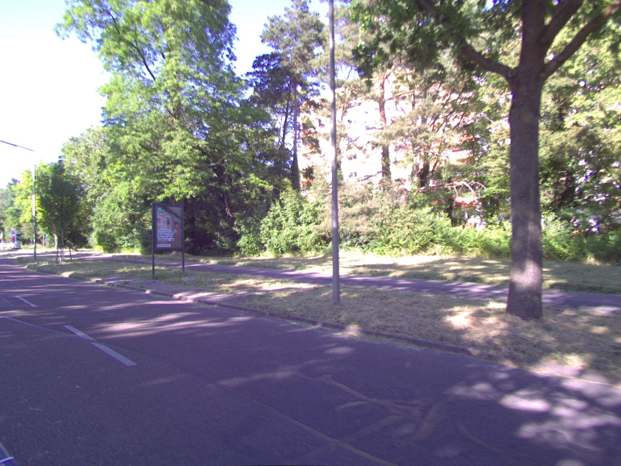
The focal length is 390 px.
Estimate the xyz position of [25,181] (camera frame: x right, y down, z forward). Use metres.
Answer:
(-37.77, -6.67, 48.64)

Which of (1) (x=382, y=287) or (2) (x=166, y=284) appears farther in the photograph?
(2) (x=166, y=284)

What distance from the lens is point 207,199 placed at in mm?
31945

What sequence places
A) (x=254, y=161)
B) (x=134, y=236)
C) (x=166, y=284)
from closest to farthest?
(x=166, y=284) → (x=254, y=161) → (x=134, y=236)

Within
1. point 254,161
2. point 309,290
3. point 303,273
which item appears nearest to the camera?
point 309,290

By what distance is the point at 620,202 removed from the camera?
1924cm

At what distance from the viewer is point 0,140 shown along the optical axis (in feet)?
88.7

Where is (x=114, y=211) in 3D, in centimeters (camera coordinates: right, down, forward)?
(-1688, -178, 3219)

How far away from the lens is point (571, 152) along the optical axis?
17.9 meters

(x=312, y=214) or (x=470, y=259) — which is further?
(x=312, y=214)

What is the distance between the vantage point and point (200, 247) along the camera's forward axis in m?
32.6

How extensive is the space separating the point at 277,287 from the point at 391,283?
364cm

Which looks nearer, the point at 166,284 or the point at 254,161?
the point at 166,284

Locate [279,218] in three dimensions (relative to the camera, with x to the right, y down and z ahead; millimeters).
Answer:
(-2199, -1021, 26905)

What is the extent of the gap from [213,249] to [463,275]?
20.8 m

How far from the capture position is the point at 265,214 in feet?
90.9

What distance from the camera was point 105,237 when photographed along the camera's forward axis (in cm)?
3793

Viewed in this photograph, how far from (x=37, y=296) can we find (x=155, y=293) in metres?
3.12

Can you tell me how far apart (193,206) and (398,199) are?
14565mm

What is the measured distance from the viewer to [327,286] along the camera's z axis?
37.1ft

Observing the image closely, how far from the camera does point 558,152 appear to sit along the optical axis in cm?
1846

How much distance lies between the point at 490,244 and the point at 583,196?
6.19m

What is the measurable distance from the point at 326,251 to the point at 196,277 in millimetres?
11384
